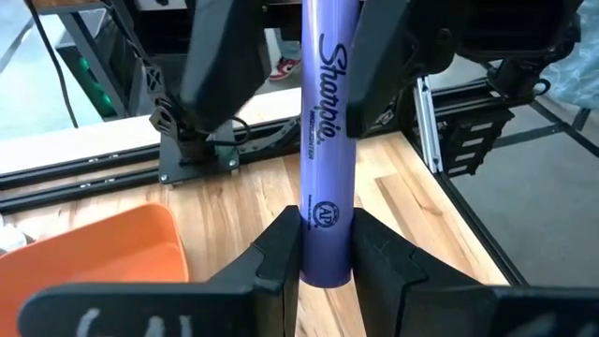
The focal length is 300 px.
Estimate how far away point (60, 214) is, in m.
0.459
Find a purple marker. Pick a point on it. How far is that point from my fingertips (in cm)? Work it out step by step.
Where the fingertips would meet: at (329, 224), depth ~ 11.0 cm
Purple marker: at (329, 15), depth ~ 8.3 cm
Ahead = object depth - fingertip depth = 8.3 - 11.0 = -2.7 cm
Right of the fingertips ~ -0.2 cm
Down from the fingertips ~ -6.2 cm
Straight-line distance = sqrt(ahead**2 + right**2 + down**2) = sqrt((-2.7)**2 + (-0.2)**2 + (-6.2)**2) = 6.8 cm
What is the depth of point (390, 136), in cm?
55.4
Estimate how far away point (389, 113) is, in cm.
53.3
